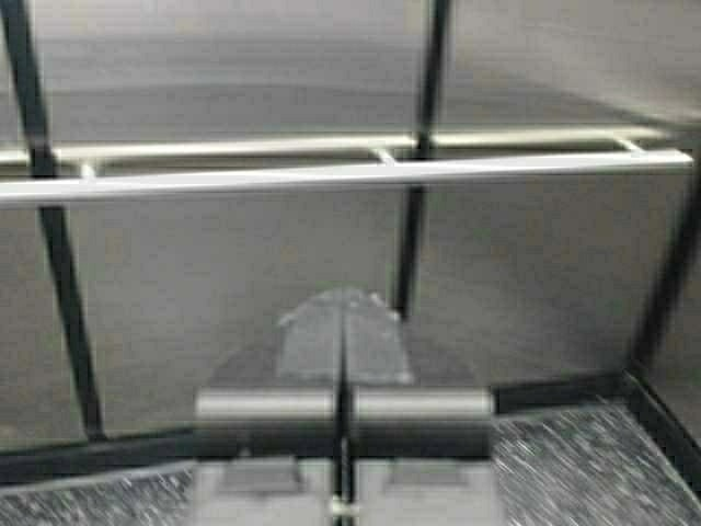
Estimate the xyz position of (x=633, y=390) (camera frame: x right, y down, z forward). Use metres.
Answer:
(0.508, 0.194, 1.316)

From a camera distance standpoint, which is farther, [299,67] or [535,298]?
[535,298]

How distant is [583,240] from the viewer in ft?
3.821

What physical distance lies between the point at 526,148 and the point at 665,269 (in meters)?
0.365

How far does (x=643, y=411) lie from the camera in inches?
50.92

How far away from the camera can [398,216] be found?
104.1cm

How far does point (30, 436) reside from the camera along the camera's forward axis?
1.113 metres

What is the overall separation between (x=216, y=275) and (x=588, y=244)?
23.36 inches

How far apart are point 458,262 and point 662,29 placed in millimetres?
426

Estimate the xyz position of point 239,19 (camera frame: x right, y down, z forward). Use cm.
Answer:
(-12.8, -30.0, 82.4)

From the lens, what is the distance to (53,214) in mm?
903

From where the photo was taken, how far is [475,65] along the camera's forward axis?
93.5 cm

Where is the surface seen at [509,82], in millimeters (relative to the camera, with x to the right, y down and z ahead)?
(207, -265, 962)

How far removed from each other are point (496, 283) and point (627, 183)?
9.83 inches

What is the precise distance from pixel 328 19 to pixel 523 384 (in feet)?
2.509

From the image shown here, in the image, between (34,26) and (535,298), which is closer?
(34,26)

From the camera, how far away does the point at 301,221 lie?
101.0 centimetres

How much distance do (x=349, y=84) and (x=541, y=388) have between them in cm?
70.2

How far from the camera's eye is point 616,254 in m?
1.204

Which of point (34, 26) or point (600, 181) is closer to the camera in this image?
point (34, 26)

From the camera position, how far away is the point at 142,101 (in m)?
0.852
